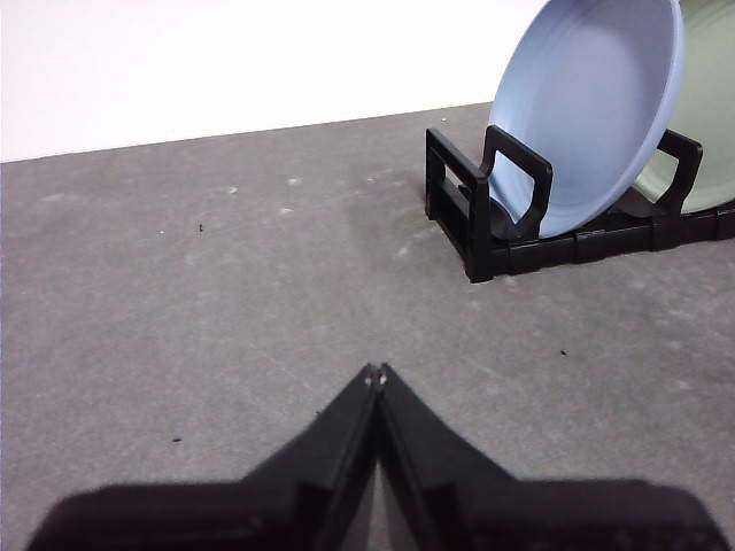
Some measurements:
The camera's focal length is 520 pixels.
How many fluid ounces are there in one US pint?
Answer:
There are 16 US fluid ounces in one US pint.
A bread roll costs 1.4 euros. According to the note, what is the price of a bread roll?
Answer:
A bread roll costs 1.4 euros.
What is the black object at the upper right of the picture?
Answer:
It is a dish rack.
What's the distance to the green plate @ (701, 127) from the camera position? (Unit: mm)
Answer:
418
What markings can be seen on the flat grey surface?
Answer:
It has scattered pale patches and a few small dark specks.
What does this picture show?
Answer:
A dark gripper reaches over a speckled grey surface, with a blue plate and a pale green plate standing in a black rack at the upper right.
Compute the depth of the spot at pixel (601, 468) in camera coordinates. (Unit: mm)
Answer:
241
